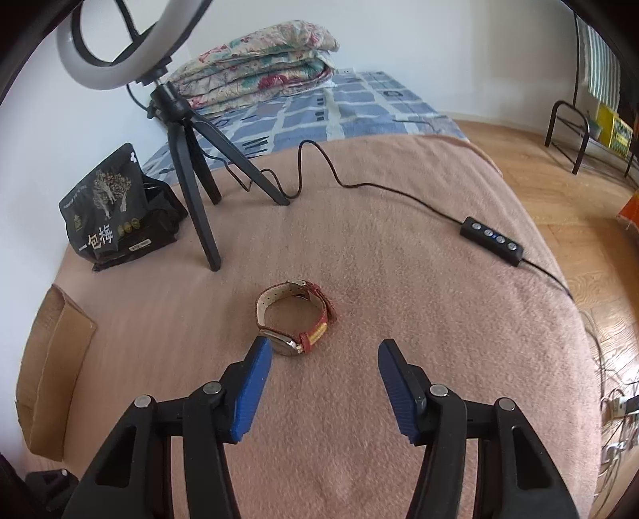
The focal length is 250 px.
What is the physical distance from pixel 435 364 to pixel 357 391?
57 mm

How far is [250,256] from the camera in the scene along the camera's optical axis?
245 millimetres

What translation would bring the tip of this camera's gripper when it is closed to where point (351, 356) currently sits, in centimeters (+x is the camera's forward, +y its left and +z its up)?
(3.7, -2.0, -2.0)

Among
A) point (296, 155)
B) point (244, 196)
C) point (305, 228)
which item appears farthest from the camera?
point (296, 155)

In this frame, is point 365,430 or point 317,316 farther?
point 317,316

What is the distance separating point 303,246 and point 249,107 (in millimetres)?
818

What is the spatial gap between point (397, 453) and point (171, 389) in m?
0.187

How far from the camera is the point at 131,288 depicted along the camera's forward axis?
258 mm

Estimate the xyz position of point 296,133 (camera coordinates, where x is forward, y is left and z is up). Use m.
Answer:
(0.452, 0.052, 0.302)

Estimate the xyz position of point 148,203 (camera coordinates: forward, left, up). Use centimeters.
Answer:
(24.0, 21.5, 9.1)

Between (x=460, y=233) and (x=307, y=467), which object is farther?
(x=460, y=233)

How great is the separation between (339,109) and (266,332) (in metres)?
0.598

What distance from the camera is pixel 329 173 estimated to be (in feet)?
1.008

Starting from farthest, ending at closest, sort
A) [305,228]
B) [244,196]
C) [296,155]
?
1. [296,155]
2. [244,196]
3. [305,228]

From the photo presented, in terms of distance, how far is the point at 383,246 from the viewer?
21.9 centimetres

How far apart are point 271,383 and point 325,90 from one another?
0.916 meters

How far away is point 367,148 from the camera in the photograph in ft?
1.080

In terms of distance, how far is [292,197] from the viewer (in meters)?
0.291

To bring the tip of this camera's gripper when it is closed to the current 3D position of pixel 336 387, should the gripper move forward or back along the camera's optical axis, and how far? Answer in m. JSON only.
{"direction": "forward", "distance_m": 0.025}

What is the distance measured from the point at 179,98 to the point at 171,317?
8.77 inches

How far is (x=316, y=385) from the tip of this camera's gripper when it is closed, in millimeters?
48

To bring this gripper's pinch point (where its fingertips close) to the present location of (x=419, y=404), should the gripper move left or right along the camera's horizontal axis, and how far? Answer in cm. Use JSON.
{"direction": "right", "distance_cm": 3.1}

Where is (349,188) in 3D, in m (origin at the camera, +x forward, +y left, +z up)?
(0.279, -0.033, 0.106)

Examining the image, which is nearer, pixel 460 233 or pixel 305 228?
pixel 460 233

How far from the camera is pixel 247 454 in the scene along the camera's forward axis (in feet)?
0.437

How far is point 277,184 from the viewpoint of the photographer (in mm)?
312

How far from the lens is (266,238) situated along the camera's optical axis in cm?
25.7
